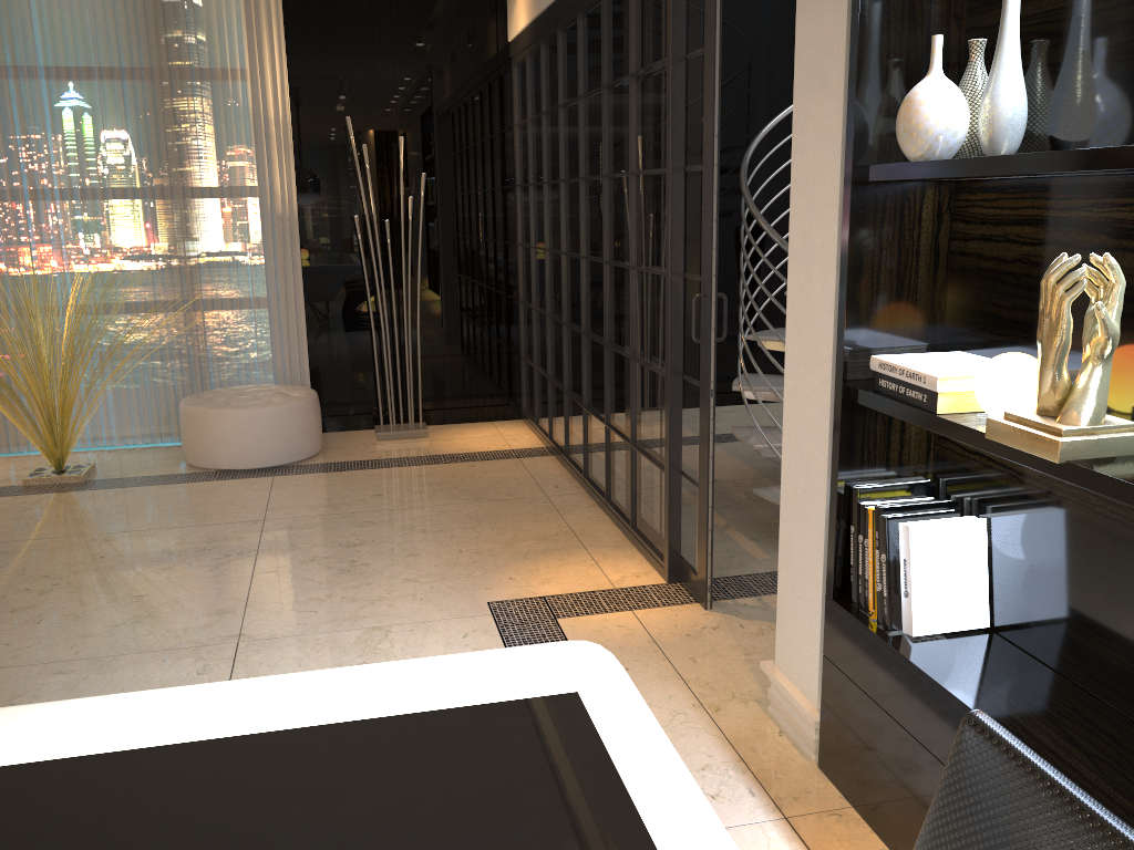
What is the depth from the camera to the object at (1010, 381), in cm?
174.8
